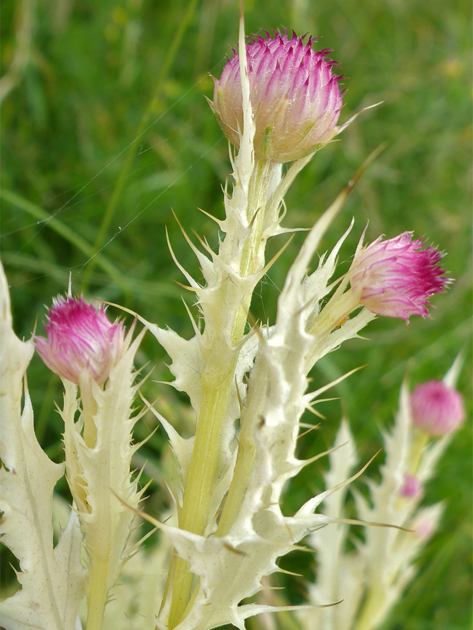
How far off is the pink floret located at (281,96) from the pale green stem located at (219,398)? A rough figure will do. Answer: 5 cm.
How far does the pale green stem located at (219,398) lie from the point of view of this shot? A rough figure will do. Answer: 14 cm.
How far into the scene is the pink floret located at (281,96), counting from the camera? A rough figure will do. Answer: 14 cm.
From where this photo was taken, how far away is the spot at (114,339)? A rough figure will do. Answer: 14 cm.
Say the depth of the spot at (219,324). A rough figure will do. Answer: 14 cm.
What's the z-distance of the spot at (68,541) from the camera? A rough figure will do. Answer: 15 cm.
